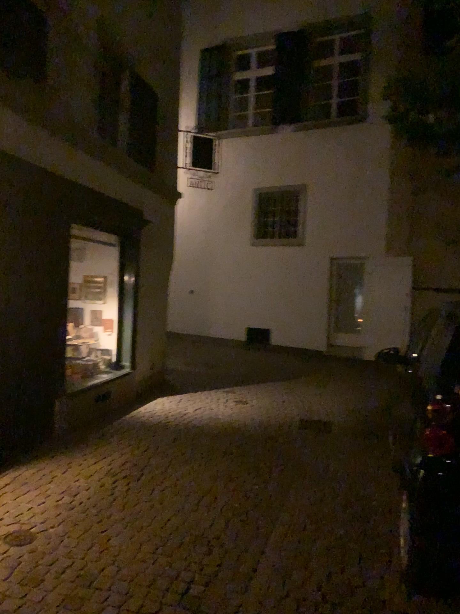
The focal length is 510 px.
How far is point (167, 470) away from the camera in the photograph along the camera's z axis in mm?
4172

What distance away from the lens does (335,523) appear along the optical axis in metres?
3.42

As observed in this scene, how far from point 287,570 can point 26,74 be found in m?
4.01

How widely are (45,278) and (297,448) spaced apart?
9.19ft

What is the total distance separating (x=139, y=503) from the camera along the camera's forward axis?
351cm

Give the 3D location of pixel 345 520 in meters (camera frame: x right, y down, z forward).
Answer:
(0.79, 1.49, 3.46)

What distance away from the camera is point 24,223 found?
161 inches

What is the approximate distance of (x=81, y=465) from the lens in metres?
4.09

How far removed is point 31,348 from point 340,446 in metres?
2.98

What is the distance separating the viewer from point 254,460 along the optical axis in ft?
14.8

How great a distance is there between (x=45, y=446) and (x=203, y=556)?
6.86 ft

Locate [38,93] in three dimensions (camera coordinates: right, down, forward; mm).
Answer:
(-1538, -1665, 4121)

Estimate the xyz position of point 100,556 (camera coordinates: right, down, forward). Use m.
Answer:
(-0.71, 1.42, 2.83)

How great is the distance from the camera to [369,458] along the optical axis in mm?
4617

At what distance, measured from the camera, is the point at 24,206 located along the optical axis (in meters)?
4.04

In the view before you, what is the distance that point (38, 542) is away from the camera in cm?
292
